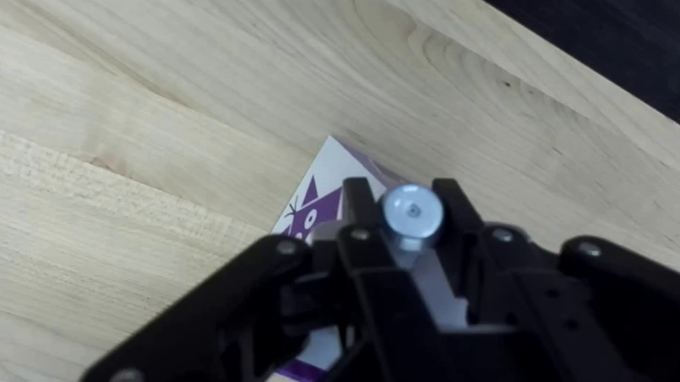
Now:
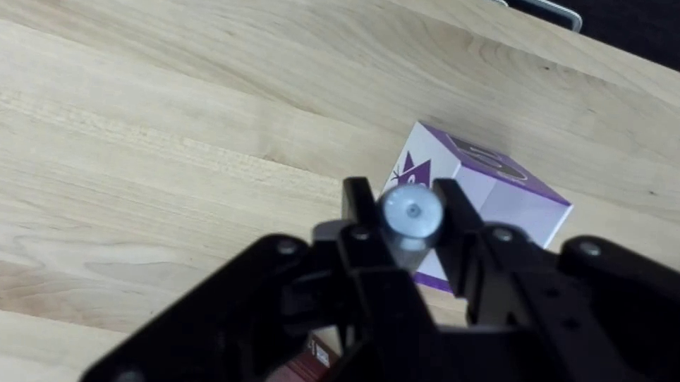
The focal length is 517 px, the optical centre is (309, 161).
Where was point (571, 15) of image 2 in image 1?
hidden
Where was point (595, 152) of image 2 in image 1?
[556, 207]
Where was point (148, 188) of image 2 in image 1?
out of view
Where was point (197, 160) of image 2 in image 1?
out of view
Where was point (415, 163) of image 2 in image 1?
[319, 194]
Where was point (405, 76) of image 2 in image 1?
[319, 67]
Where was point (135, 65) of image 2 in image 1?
out of view
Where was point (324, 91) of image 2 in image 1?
[196, 72]
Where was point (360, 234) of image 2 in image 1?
on the gripper
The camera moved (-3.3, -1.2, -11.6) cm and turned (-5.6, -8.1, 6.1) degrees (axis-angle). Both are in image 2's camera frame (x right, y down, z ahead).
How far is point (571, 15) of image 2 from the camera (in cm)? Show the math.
Match in image 1: hidden, so can't triangulate
Estimated depth ≈ 122.8 cm
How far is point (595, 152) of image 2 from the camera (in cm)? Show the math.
Match in image 1: (556, 207)
Lens distortion: small
Without the rotation = (556, 207) rotated by (5.6, 8.1, -6.1) degrees = (654, 125)
Shift in x = 654 − 595 = 59 px
Pixels from centre = 654 − 309 = 345 px
Depth = (focal length × move right − pixels from centre × move ahead) / shift = (517 × (-3.3) − 345 × (-11.6)) / 59 = (-1706.1 − (-4002)) / 59 = 2295.9 / 59 = 38.9 cm
